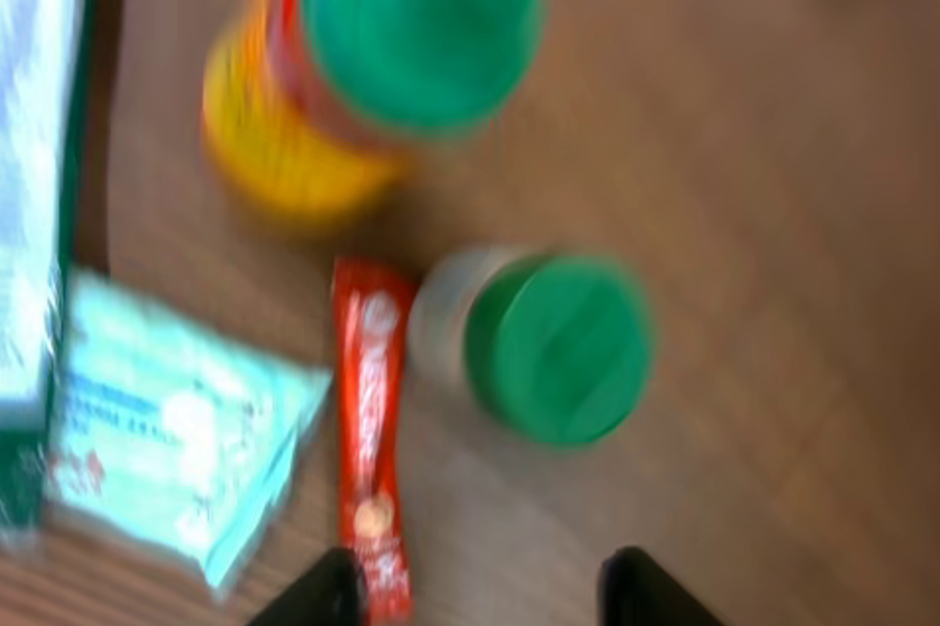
Operator: sideways offset the wipes packet seen at column 184, row 415 vs gripper
Robot: 10.3 cm to the left
Operator: What left-right shift would put the TCP in line with the red packet seen at column 374, row 295?
Robot: 4.7 cm to the left
Operator: What forward distance along the gripper's pointing direction separates the fingertips from the red packet seen at column 374, row 295?
Robot: 16.9 cm
